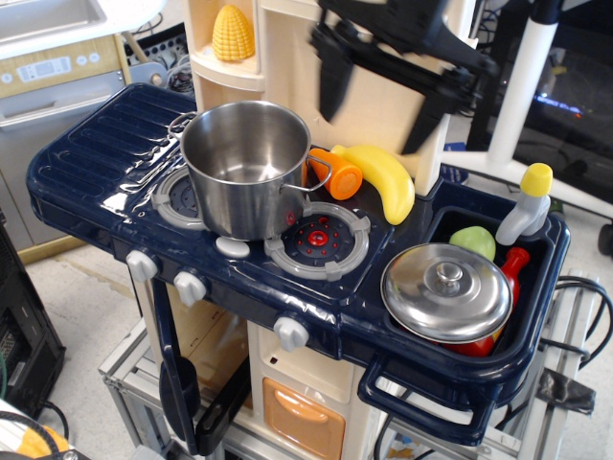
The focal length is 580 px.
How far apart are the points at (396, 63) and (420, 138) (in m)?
0.04
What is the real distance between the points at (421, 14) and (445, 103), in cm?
4.9
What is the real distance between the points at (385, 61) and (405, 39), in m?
0.02
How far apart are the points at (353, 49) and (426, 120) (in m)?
0.06
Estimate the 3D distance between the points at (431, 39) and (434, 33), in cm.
0.5
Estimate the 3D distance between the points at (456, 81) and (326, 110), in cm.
7.9
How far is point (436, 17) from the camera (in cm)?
29.2
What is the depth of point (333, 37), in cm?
32.2
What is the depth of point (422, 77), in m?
0.32
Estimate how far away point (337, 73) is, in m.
0.33
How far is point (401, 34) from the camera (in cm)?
30.3
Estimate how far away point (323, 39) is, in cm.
33.1
